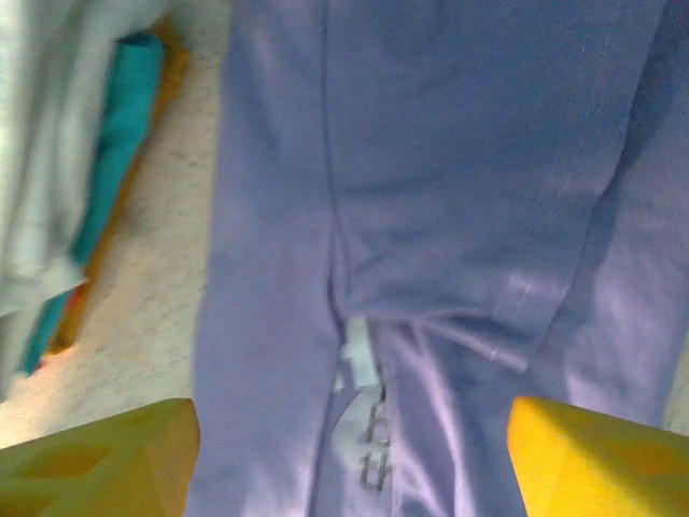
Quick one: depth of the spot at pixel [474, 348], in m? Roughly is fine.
0.18 m

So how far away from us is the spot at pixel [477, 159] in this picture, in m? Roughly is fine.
0.17 m

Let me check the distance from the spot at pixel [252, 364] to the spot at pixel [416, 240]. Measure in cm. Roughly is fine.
10 cm

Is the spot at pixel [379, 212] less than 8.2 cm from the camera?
no

